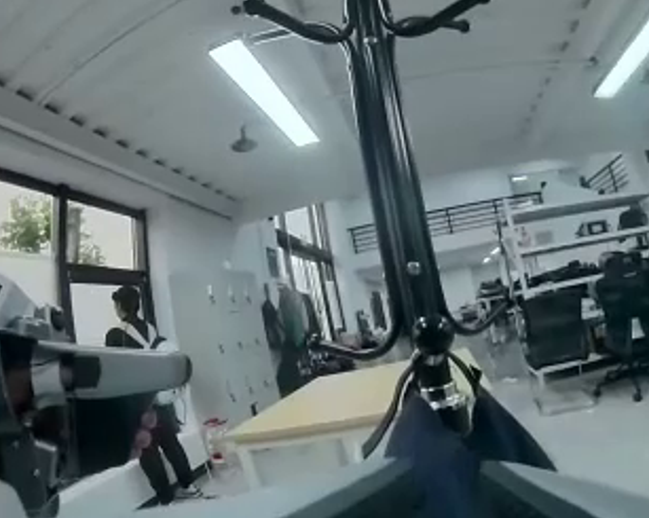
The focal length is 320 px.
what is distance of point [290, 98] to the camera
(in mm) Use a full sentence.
The estimated depth of point [290, 98] from the camera is 2076 mm.
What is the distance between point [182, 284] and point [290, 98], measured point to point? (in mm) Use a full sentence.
The Euclidean distance from point [182, 284] to point [290, 98] measures 1943 mm.
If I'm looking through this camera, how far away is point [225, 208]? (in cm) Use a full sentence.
From where the picture was taken, point [225, 208] is about 416.0 cm away.
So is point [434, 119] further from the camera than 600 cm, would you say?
Nope.
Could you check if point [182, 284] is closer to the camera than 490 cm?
Yep.
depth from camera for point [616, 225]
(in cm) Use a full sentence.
The range from the camera to point [616, 225] is 260.6 cm.
